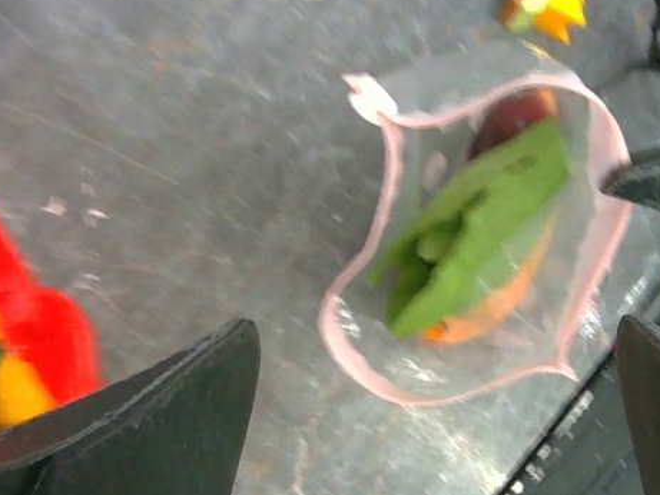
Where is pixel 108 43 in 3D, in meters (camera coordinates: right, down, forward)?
(-0.152, -0.143, 0.470)

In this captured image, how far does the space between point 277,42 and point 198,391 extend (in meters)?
0.417

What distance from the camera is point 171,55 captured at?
47.5 cm

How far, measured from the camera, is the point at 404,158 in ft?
0.779

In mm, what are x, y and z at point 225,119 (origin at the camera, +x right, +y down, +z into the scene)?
(-73, -93, 470)

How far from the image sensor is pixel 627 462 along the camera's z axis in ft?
1.477

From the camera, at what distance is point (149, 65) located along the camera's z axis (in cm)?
47.1

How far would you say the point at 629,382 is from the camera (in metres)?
0.128

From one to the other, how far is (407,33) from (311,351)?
271 millimetres

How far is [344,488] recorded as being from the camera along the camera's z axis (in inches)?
16.51

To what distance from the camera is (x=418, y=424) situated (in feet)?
1.432

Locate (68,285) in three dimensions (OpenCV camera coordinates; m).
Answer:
(-0.162, 0.024, 0.426)

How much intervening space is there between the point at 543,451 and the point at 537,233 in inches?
9.70

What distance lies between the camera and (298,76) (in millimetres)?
487

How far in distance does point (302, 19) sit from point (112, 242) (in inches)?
8.75

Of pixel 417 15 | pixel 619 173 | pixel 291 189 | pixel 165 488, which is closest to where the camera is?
pixel 165 488

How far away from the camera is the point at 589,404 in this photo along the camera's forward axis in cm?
45.7

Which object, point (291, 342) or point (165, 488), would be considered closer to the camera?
point (165, 488)

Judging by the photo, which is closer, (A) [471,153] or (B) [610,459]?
(A) [471,153]

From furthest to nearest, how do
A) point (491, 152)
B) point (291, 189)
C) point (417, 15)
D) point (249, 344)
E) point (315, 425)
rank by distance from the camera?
1. point (417, 15)
2. point (291, 189)
3. point (315, 425)
4. point (491, 152)
5. point (249, 344)

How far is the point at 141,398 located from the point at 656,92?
1.908 feet

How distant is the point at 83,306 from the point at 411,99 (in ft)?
0.908

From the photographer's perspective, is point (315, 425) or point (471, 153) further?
point (315, 425)
